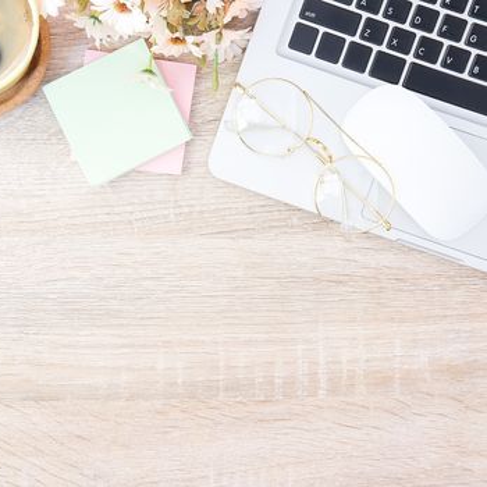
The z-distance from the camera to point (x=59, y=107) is 34 in.
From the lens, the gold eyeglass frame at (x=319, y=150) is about 34 in away.
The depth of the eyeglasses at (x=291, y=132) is 34 in.
